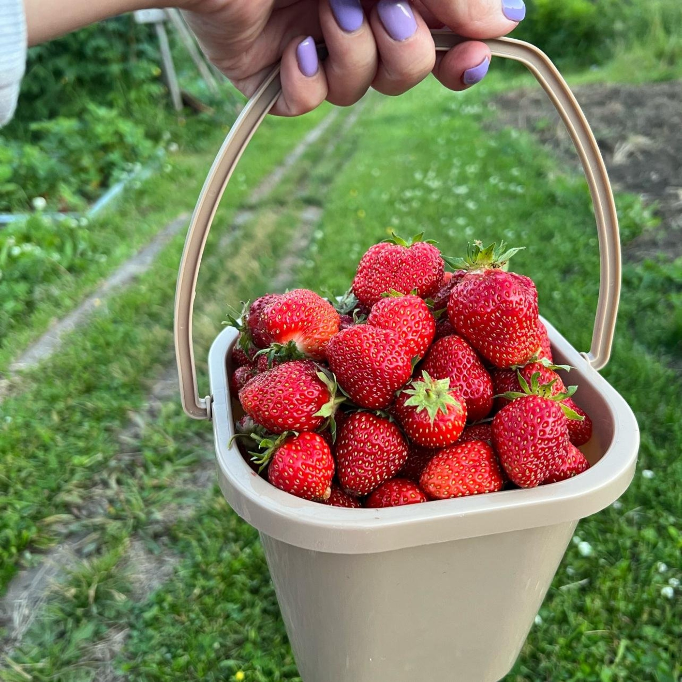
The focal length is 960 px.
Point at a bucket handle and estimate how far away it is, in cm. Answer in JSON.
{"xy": [443, 43], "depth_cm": 37.6}
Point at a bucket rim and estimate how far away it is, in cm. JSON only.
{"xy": [420, 517], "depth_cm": 33.6}
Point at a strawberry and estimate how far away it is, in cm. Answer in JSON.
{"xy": [495, 307], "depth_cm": 37.4}
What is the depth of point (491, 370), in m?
0.398
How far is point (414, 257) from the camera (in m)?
0.416
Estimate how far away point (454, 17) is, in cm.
35.4
